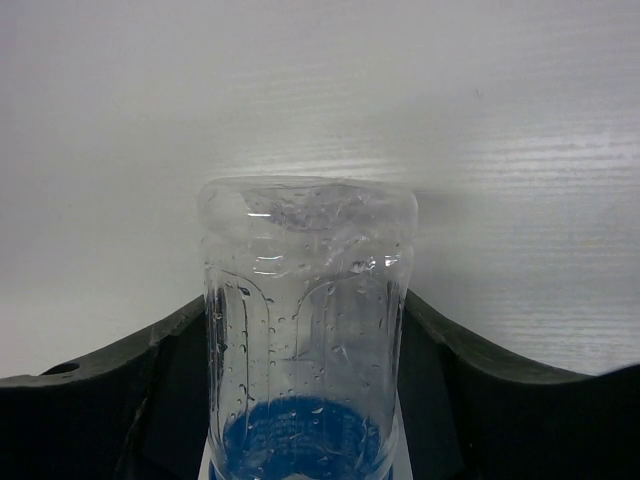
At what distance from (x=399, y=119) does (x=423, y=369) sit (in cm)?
11.2

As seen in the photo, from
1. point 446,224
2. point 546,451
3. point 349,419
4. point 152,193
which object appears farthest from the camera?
point 152,193

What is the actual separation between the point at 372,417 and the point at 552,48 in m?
0.15

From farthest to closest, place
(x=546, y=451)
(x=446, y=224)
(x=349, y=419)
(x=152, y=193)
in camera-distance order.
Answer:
1. (x=152, y=193)
2. (x=446, y=224)
3. (x=349, y=419)
4. (x=546, y=451)

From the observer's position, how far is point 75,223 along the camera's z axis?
22.2 centimetres

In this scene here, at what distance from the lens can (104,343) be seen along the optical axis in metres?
0.22

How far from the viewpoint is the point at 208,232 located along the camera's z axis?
188 millimetres

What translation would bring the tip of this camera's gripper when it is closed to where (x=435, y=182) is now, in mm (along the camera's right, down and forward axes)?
(53, -45, 18)

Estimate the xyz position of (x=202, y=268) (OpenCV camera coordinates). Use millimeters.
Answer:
(-61, 13, 202)

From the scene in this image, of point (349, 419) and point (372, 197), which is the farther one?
point (372, 197)

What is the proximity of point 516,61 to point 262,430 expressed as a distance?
167 millimetres

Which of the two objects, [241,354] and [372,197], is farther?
[372,197]

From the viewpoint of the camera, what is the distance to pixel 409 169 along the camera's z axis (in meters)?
0.17

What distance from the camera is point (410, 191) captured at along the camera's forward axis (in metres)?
0.17

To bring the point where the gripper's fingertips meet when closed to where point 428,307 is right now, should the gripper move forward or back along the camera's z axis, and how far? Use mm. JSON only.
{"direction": "back", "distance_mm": 34}

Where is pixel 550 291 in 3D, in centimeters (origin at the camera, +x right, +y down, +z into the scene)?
(9.2, 2.0, 15.8)

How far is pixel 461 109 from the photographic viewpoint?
0.16m

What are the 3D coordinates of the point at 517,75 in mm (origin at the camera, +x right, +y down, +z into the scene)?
(77, -66, 155)

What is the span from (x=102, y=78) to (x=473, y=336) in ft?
0.72

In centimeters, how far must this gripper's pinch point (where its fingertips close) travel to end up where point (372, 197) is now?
5.0

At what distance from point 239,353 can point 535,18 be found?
0.17 m

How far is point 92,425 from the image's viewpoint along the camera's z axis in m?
0.06

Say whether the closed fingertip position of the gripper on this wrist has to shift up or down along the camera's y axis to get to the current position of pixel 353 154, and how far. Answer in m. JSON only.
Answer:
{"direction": "up", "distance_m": 0.058}

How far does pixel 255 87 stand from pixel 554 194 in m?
0.14

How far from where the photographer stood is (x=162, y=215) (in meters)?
0.21

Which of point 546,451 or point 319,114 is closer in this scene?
point 546,451

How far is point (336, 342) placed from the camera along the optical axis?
138 millimetres
